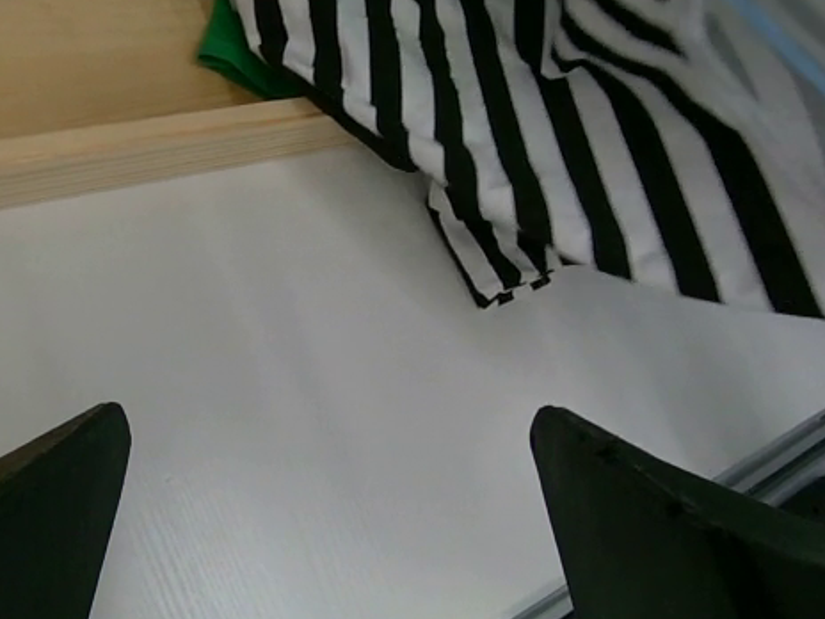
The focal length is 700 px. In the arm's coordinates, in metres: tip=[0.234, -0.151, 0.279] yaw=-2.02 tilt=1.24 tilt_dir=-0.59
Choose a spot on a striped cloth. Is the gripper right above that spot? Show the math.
Striped cloth: at (521, 75)
Going straight down, the gripper lands at: (148, 519)
Gap right in the picture ~ 0.176 m
Gap up in the picture ~ 0.260 m
Picture right, in the arm's axes = (cos(yaw), sin(yaw)) = (cos(-2.02), sin(-2.02)) = (-0.434, -0.901)
Picture up, in the arm's axes = (-sin(yaw), cos(yaw)) = (0.901, -0.434)
Move = gap right * picture right + gap up * picture up = 0.176 * (-0.434, -0.901) + 0.260 * (0.901, -0.434) = (0.158, -0.271) m
Goal = tip + move = (0.234, -0.151) + (0.158, -0.271) = (0.392, -0.422) m
Length of the move = sqrt(0.158**2 + (-0.271)**2) = 0.314 m
Lined up (within 0.02 m)? 0.314 >= 0.02, so no
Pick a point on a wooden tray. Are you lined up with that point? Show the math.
Wooden tray: at (4, 45)
Going straight down, the gripper lands at: (148, 519)
Gap right in the picture ~ -0.119 m
Gap up in the picture ~ 0.276 m
Picture right, in the arm's axes = (cos(yaw), sin(yaw)) = (cos(-2.02), sin(-2.02)) = (-0.434, -0.901)
Picture up, in the arm's axes = (-sin(yaw), cos(yaw)) = (0.901, -0.434)
Move = gap right * picture right + gap up * picture up = -0.119 * (-0.434, -0.901) + 0.276 * (0.901, -0.434) = (0.300, -0.013) m
Goal = tip + move = (0.234, -0.151) + (0.300, -0.013) = (0.534, -0.164) m
Length of the move = sqrt(0.300**2 + (-0.013)**2) = 0.300 m
Lined up (within 0.02 m)? 0.300 >= 0.02, so no
